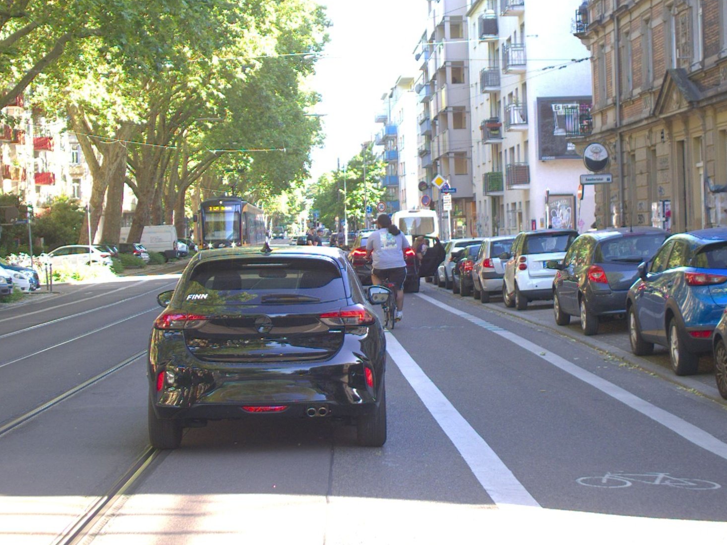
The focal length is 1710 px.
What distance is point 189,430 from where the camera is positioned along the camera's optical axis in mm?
11847

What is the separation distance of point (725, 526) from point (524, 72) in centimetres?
7142

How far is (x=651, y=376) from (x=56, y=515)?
11.0 meters

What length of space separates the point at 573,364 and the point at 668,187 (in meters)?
31.3

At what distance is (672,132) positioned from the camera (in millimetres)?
49666

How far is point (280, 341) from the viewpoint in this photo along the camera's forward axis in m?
11.5

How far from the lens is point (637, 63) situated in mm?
54508

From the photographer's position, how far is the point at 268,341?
11.4m

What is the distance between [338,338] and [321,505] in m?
1.99

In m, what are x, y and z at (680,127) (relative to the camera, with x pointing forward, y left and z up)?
(47.70, -8.82, 4.03)

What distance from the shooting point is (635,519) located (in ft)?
31.1

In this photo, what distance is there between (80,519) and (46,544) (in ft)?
2.24

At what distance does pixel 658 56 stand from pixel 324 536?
144 feet

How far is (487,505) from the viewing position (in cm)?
991

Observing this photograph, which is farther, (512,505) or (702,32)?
(702,32)

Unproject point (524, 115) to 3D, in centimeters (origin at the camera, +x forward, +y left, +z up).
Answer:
(7824, -735, 713)

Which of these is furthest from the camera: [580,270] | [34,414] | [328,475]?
[580,270]

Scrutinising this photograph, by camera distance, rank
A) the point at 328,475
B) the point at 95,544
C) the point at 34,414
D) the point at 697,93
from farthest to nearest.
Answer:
1. the point at 697,93
2. the point at 34,414
3. the point at 328,475
4. the point at 95,544

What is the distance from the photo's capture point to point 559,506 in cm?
990

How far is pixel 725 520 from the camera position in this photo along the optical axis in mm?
9517

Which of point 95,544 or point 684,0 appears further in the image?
point 684,0

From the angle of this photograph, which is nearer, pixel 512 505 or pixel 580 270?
pixel 512 505

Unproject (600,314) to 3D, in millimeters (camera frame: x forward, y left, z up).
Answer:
(24676, -3417, -602)
